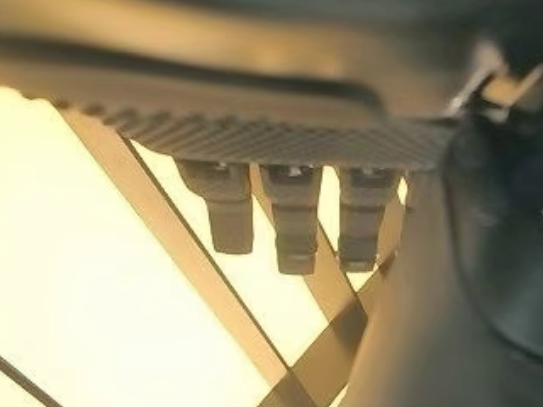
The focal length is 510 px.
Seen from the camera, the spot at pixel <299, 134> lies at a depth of 2.6 inches.
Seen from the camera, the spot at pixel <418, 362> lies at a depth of 2.2 inches.
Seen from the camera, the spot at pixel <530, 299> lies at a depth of 1.8 inches.
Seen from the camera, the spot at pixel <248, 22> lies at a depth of 2.0 inches.
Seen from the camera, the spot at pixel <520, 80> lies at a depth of 1.9 inches.
